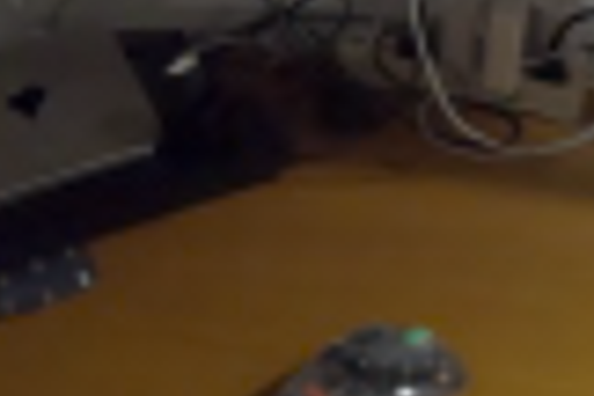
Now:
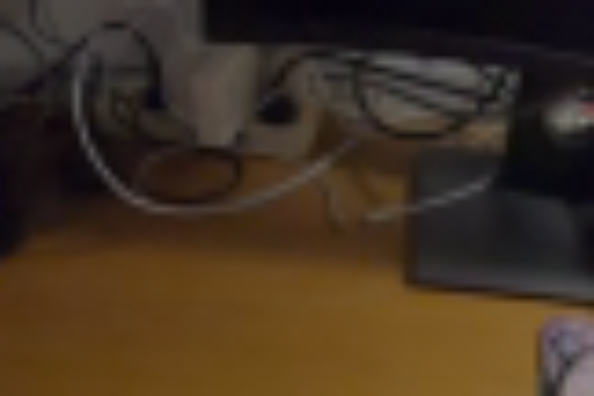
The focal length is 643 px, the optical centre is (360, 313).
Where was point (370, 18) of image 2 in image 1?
out of view
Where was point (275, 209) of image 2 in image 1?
[567, 161]
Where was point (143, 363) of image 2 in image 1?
[488, 293]
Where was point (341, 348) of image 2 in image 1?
out of view
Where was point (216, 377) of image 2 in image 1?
[577, 310]
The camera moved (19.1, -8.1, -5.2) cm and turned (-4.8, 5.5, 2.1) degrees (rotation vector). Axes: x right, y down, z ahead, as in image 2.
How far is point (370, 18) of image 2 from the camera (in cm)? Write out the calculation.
Same point in image 1: out of view, so can't triangulate
Depth by eye ≈ 36.4 cm
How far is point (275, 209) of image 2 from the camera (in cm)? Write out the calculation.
Same point in image 1: (567, 161)
Lens distortion: too large to triangulate
Depth by eye ≈ 55.1 cm
